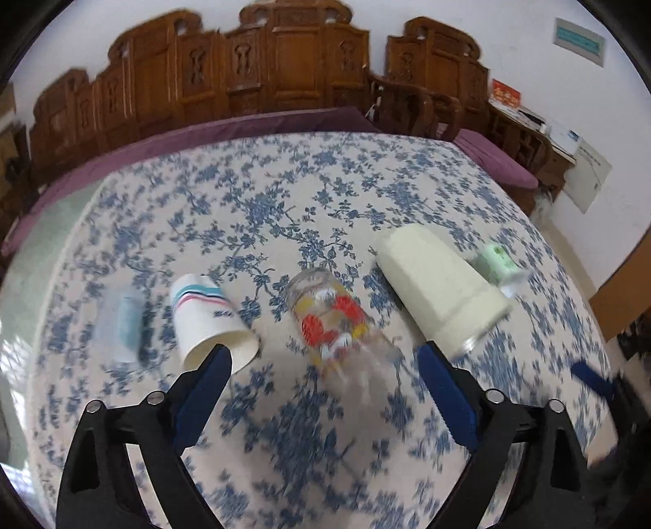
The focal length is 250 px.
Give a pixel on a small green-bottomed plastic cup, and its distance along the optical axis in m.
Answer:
(499,265), 0.256 m

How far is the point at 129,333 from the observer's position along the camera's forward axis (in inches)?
7.47

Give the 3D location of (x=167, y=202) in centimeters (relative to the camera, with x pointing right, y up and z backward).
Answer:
(-27.6, 13.0, -36.0)

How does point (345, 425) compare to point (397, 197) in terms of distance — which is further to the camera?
point (397, 197)

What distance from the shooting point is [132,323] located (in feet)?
0.642

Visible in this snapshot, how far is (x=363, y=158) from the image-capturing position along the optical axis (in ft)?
1.556

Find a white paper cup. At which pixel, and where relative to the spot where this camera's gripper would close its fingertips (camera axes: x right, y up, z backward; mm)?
(208, 322), offset (-90, 0, -46)

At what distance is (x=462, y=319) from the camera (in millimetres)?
176

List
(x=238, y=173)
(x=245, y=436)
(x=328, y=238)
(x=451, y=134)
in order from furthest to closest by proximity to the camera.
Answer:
(x=451, y=134)
(x=238, y=173)
(x=328, y=238)
(x=245, y=436)

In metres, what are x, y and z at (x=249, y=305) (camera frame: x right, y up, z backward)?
(-0.081, -0.031, -0.258)

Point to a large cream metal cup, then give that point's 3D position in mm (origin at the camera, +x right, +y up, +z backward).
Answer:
(440, 293), at (98, -14, -199)

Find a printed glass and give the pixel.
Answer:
(334, 322)

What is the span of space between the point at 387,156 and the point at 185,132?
0.924 metres

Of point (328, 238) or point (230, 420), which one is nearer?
point (230, 420)

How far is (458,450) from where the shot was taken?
0.174 meters

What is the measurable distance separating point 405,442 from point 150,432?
21.0 cm

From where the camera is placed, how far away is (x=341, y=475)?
164 mm

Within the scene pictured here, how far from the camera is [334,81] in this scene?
0.922m

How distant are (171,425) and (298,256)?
10.02 inches

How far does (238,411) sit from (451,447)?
0.669 ft

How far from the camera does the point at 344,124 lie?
88.6cm

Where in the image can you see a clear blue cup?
(122, 326)
